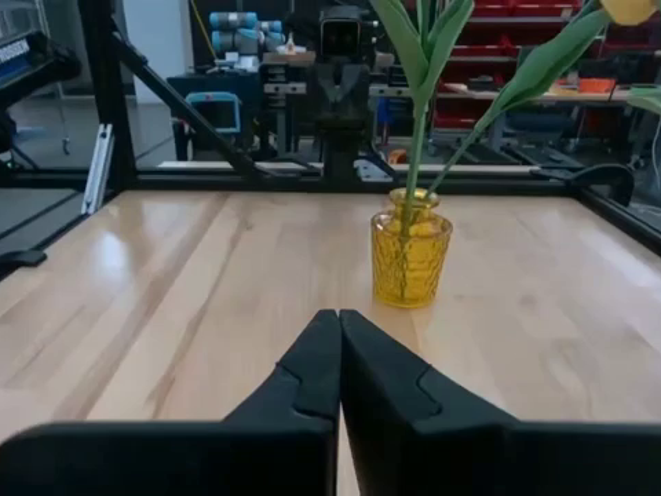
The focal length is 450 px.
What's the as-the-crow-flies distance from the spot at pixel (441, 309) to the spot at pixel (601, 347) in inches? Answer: About 5.0 in.
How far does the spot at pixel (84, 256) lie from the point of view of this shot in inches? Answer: It's roughly 19.4 in from the lens.
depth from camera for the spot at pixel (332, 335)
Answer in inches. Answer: Estimated at 3.5 in.
